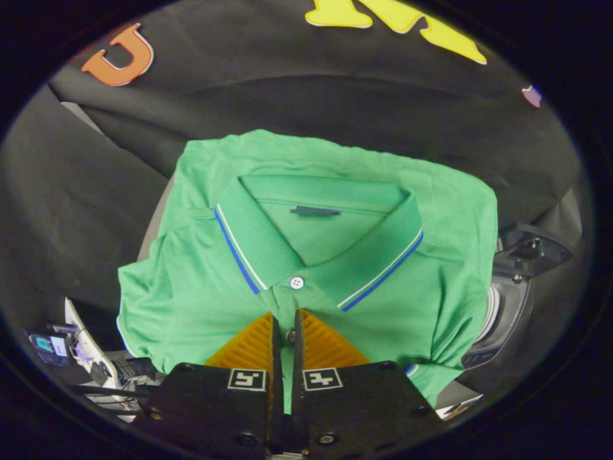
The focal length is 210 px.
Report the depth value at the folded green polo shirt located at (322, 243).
14.8 centimeters

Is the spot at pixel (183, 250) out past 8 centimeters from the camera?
Yes

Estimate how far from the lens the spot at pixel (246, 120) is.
51.5 centimeters

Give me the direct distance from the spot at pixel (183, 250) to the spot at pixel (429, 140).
67.0 centimeters

